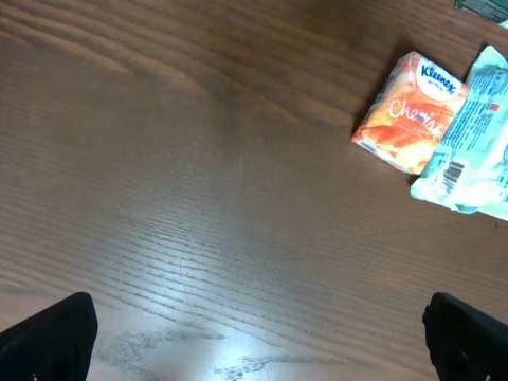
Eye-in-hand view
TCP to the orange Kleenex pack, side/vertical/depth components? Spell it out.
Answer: right by twelve centimetres; up by two centimetres; forward by seventeen centimetres
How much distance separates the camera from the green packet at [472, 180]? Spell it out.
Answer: twenty-five centimetres
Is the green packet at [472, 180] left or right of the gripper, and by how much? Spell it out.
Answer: right by sixteen centimetres
